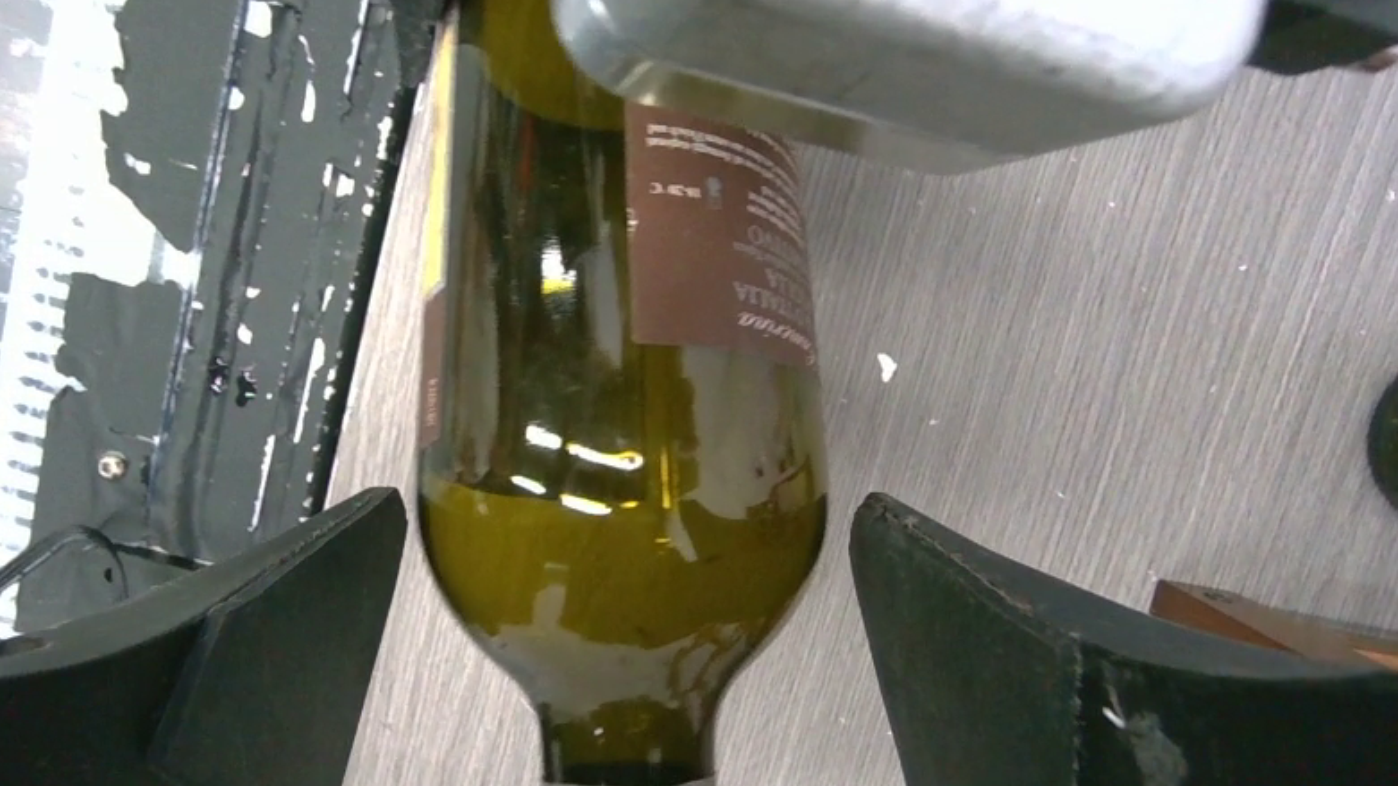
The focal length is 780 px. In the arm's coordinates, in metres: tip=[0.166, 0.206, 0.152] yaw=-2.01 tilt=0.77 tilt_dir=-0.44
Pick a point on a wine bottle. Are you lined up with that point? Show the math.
Wine bottle: pixel (625, 475)
Spot straight below the gripper: (619, 508)
Gap right in the image ~ 0.001 m
Gap up in the image ~ 0.014 m
Image right, in the arm's axes = (cos(yaw), sin(yaw)) = (cos(-2.01), sin(-2.01)) = (-0.425, -0.905)
Image up, in the arm's axes = (-sin(yaw), cos(yaw)) = (0.905, -0.425)
Move = gap right * image right + gap up * image up = 0.001 * (-0.425, -0.905) + 0.014 * (0.905, -0.425) = (0.012, -0.007) m
Target = tip + move = (0.166, 0.206) + (0.012, -0.007) = (0.178, 0.199) m
Length of the move = sqrt(0.012**2 + (-0.007)**2) = 0.014 m
Lined up (within 0.02 m)? 0.014 < 0.02, so yes
